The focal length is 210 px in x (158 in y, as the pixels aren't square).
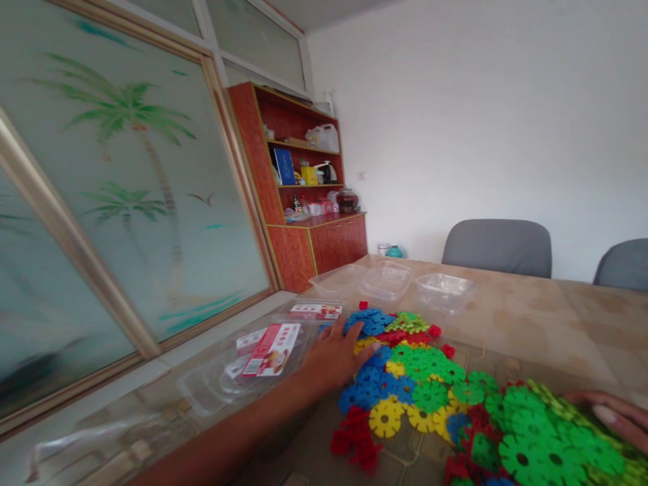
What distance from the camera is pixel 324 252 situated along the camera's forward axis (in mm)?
1636

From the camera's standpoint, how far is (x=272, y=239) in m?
1.741

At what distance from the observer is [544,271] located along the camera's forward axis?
65.9cm

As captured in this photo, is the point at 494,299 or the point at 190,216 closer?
the point at 494,299

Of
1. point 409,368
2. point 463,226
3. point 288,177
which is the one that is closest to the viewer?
point 409,368

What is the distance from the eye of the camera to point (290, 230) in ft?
5.175

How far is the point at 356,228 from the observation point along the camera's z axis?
1.877 m

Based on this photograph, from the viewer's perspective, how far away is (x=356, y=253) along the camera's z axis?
6.505ft

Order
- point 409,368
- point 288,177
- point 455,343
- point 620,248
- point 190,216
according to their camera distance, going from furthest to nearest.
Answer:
1. point 288,177
2. point 190,216
3. point 620,248
4. point 455,343
5. point 409,368

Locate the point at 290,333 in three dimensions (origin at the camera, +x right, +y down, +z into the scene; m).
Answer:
(-0.058, 0.225, 0.436)

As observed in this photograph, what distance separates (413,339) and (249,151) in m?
1.609

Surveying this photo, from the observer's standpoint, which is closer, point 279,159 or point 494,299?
point 494,299

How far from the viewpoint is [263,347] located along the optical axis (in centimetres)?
41.4

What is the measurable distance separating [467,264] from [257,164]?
144.3cm

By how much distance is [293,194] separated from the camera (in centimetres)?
177.8

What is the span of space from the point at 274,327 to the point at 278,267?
1411mm

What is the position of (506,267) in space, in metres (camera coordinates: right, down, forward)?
(0.740, 0.136, 0.715)

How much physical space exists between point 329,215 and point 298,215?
40.3 centimetres

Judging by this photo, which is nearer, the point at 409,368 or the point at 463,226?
the point at 409,368

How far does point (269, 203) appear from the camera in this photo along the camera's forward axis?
157.1 centimetres

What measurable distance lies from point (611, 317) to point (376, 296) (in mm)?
521

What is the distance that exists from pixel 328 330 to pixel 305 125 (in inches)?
77.92

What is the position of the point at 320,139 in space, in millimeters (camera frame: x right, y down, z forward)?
(-21, -1102, 1746)
